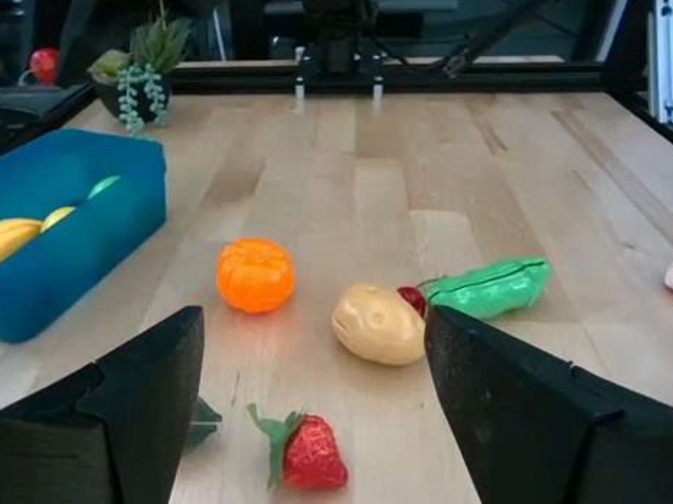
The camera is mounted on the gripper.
In the image, the sideways direction toward the green pea pod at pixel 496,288 for the gripper is right.
The sideways direction that takes the gripper toward the banana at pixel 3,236 is left.
Left/right direction to push the small red strawberry at pixel 312,468 to the green pea pod: right.
the depth move for the banana to reach the small red strawberry at pixel 312,468, relative to the camera, is closer
